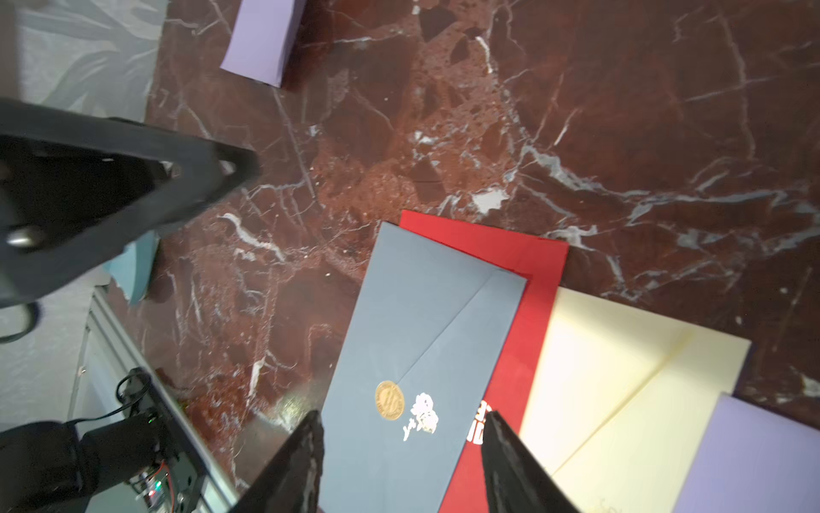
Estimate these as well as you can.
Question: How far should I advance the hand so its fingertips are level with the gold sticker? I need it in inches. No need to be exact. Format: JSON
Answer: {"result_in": 3}

